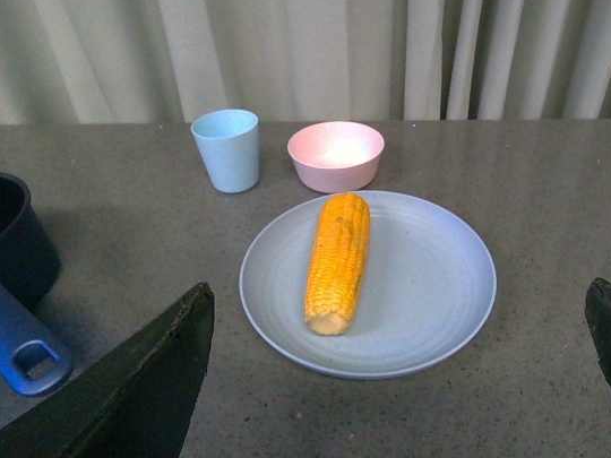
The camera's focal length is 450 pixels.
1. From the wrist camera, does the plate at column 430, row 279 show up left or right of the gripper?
For the plate at column 430, row 279, it's right.
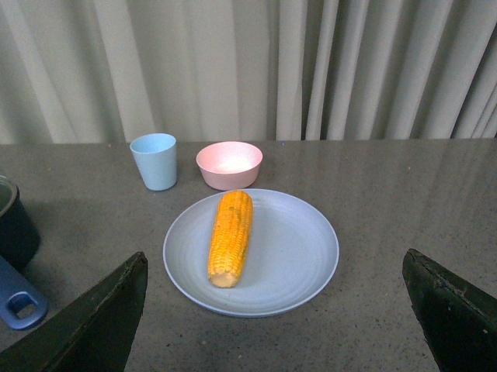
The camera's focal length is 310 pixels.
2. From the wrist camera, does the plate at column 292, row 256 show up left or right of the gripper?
For the plate at column 292, row 256, it's right.
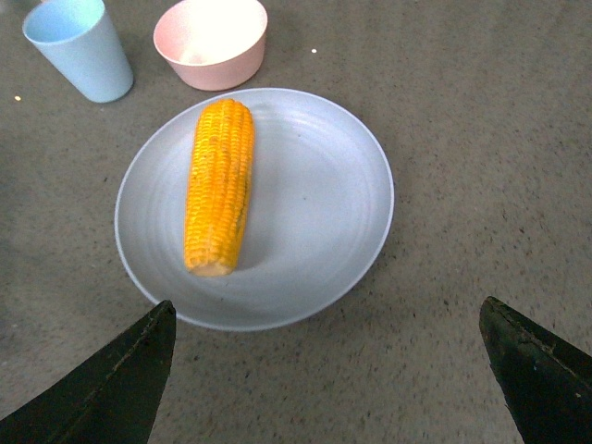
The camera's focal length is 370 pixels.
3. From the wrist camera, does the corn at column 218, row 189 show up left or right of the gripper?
For the corn at column 218, row 189, it's left.
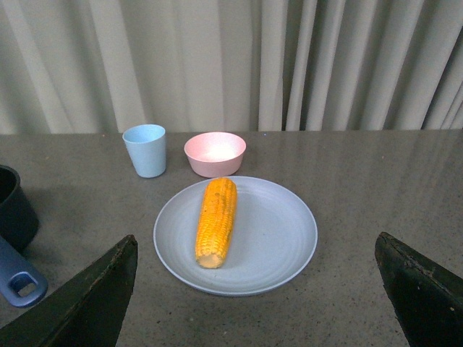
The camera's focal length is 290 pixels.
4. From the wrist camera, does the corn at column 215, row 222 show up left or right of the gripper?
For the corn at column 215, row 222, it's left.
